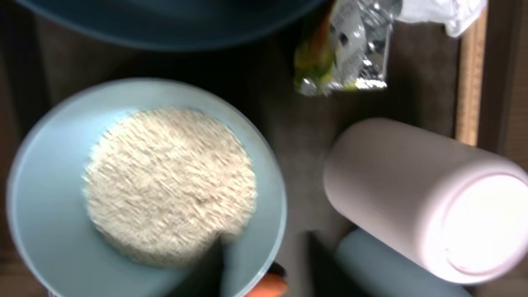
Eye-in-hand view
For someone being photographed and looking back at this camera, is the rice on their left or right?

right

Which side border of the image, left or right, has more space between it and the rice?

right

If the pale-blue bowl at x=76, y=264 were pushed directly away from the centre of the photo, which way would it move in the image, left or right?

left

